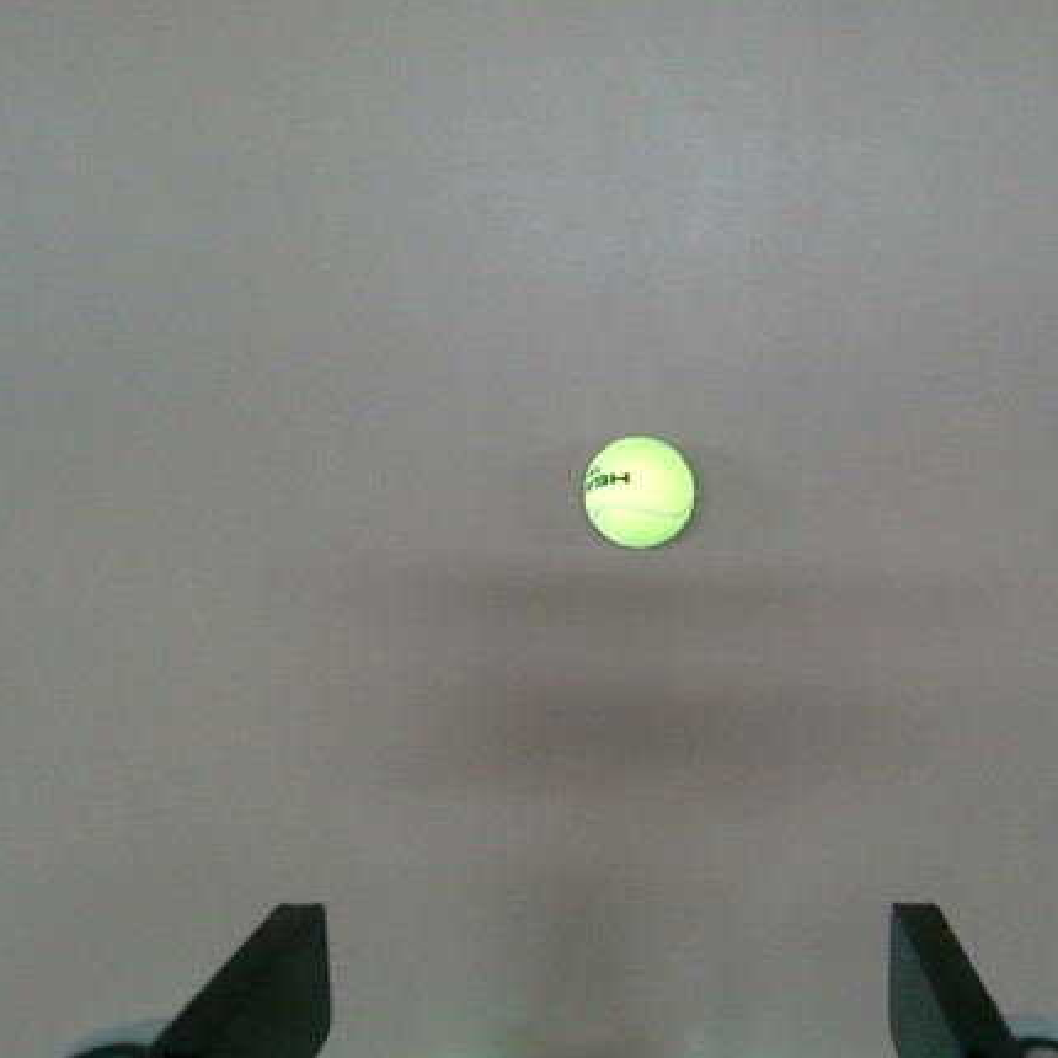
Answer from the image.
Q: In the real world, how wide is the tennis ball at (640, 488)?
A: Roughly 0.063 m.
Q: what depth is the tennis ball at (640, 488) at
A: Roughly 0.544 m.
